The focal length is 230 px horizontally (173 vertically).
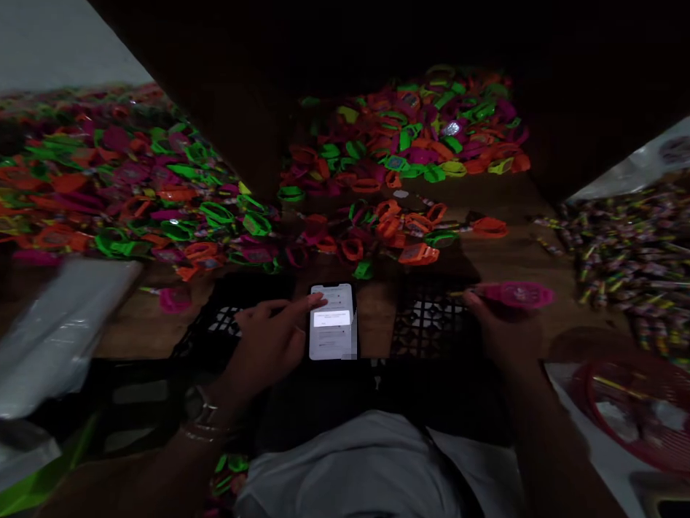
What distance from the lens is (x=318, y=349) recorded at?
0.32 meters

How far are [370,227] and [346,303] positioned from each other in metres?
0.18

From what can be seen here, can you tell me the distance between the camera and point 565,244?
0.38 meters

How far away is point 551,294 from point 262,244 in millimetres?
406

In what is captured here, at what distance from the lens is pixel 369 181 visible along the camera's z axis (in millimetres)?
482

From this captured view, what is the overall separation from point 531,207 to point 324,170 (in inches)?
16.92

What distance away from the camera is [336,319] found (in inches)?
13.59

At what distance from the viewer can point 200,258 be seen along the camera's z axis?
1.343 feet

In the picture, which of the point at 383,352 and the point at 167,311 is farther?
the point at 167,311

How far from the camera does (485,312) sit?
24.9 cm

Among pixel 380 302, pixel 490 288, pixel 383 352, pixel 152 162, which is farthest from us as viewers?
pixel 152 162

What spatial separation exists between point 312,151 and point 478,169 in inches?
14.06

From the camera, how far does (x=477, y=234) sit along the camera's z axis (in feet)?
1.30

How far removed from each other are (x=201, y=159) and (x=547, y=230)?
65.6 cm

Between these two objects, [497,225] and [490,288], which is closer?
[490,288]

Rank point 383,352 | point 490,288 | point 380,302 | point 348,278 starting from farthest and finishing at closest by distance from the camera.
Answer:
point 348,278 > point 380,302 > point 383,352 > point 490,288

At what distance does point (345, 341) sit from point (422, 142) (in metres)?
0.54

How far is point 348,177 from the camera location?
477 mm

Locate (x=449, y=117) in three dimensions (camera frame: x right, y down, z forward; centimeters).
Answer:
(22.0, -39.4, 47.2)

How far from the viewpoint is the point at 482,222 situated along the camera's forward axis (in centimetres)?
40.8

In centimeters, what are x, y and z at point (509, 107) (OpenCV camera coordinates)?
(34.4, -42.2, 46.2)

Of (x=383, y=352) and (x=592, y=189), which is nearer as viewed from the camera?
(x=383, y=352)

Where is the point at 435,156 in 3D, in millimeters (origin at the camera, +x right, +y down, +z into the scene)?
(189, -282, 467)
